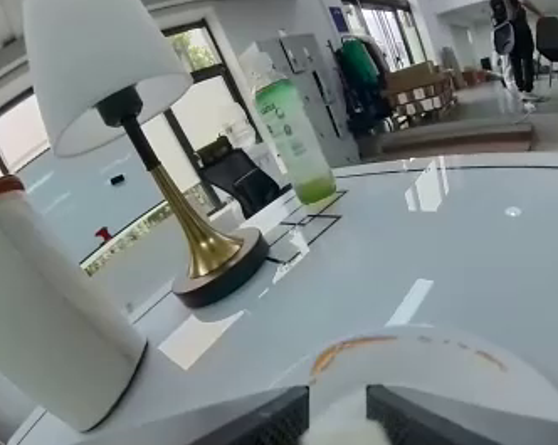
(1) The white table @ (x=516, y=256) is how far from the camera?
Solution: 0.12m.
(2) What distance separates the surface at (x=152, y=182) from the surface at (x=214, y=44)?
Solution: 2.09m.
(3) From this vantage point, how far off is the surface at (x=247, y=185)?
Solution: 1.81m.
